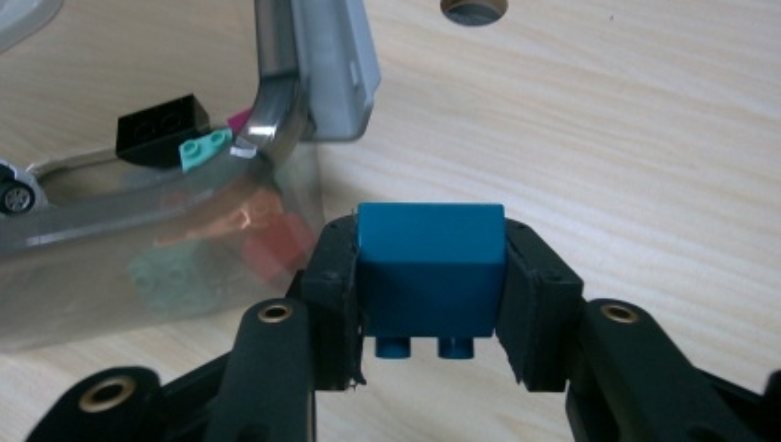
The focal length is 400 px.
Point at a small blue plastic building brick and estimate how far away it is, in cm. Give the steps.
Location: (430, 273)
Edges: (429, 335), (431, 205)
Span in the image = √((431 − 429)² + (335 − 205)²) = 130 px
Actual span ≈ 3.0 cm
Depth = focal length × actual span / span in the image = 400 × 3.0 / 130 = 9.2 cm
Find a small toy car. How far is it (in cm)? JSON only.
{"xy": [23, 197], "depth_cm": 20.6}
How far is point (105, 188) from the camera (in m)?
0.249
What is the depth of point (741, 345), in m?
0.183
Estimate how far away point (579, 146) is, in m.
0.236
